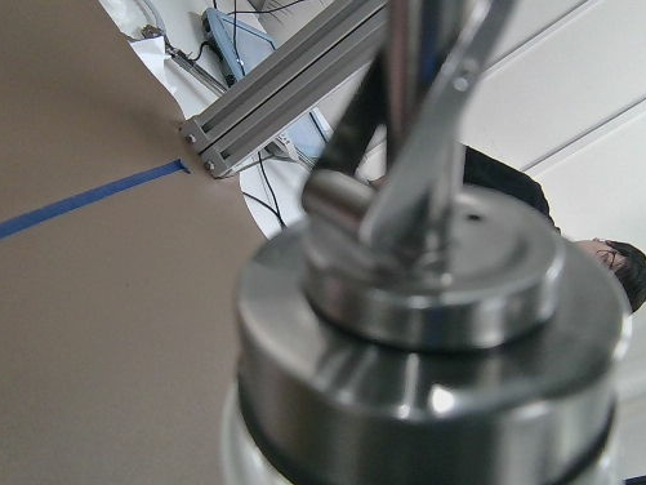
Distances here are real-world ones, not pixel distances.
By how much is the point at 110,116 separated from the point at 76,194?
4.33 inches

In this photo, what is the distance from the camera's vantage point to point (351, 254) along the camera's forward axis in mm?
155

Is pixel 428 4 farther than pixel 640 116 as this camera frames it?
No

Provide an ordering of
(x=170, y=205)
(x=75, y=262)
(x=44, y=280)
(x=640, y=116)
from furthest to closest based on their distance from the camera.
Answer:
1. (x=640, y=116)
2. (x=170, y=205)
3. (x=75, y=262)
4. (x=44, y=280)

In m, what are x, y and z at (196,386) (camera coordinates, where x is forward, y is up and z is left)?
(0.461, -0.111, 0.097)

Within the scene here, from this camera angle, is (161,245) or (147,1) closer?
(161,245)

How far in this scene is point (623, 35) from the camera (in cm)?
214.2

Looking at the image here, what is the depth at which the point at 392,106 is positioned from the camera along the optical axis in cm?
14.5

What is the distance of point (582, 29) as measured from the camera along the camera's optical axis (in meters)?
2.174

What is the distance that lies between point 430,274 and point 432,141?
33mm

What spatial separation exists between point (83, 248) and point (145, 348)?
0.087m

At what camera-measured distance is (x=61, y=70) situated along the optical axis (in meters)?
0.524

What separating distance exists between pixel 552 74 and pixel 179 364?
2182 mm

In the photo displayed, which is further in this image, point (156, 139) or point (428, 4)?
point (156, 139)

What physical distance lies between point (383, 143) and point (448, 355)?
0.182ft

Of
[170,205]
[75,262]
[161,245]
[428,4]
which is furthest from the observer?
[170,205]

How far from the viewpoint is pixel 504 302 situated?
0.467 feet

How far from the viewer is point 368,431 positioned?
0.138m

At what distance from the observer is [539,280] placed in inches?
5.77

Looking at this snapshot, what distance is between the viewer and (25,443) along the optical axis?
0.336m

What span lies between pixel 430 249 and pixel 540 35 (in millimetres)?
2347

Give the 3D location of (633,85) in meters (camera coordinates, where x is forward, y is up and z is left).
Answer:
(2.194, 0.585, -1.160)

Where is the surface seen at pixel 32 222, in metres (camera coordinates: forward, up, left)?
(0.418, 0.014, 0.200)
